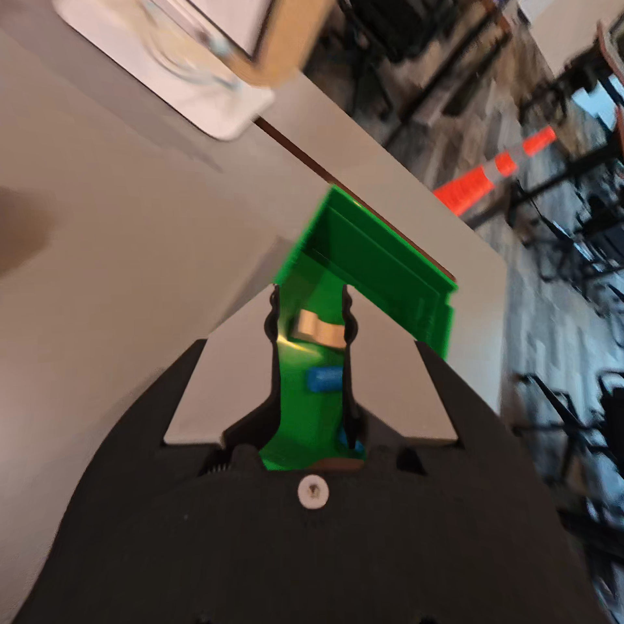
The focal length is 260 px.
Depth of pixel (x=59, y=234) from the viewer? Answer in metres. 0.26 metres.
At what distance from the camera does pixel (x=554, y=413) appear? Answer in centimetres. 186 centimetres.
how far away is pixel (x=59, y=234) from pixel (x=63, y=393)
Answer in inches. 6 inches.
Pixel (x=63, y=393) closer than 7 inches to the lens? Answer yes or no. No.
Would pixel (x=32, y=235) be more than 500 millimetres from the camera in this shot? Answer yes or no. No.
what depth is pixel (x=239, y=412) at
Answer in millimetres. 68 millimetres.
